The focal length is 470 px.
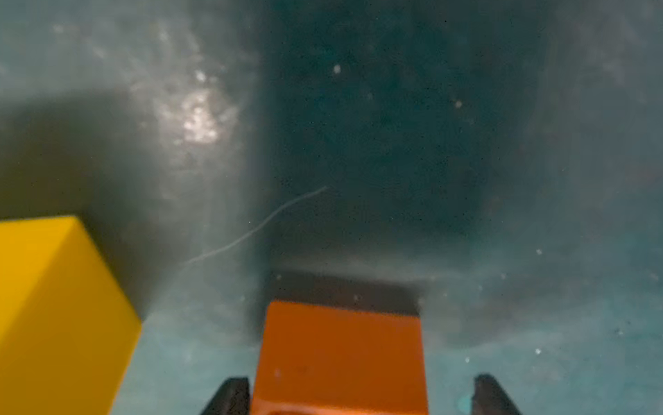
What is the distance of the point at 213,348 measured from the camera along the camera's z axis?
0.11 meters

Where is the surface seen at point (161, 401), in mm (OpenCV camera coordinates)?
(-44, 46, 130)

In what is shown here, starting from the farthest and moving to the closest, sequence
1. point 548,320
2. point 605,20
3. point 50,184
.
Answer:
1. point 548,320
2. point 50,184
3. point 605,20

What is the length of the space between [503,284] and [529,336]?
0.063ft

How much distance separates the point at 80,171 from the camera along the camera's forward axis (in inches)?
3.06

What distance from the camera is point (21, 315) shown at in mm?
71

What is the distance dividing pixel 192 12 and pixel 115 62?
1.4 cm

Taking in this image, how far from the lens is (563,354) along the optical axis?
109 millimetres

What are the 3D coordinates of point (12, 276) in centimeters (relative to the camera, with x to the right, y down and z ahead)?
(-4.9, 0.9, 7.5)

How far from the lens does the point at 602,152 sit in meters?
0.07

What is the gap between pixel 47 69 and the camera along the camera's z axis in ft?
0.21

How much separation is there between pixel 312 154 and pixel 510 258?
0.04m

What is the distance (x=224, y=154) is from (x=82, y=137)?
0.02 metres

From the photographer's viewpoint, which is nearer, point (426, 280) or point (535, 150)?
point (535, 150)

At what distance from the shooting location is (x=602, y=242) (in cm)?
8.5

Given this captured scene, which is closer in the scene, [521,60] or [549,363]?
[521,60]

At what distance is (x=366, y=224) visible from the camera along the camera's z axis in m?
0.08

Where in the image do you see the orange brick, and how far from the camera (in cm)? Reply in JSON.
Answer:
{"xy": [337, 380], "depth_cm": 8.6}
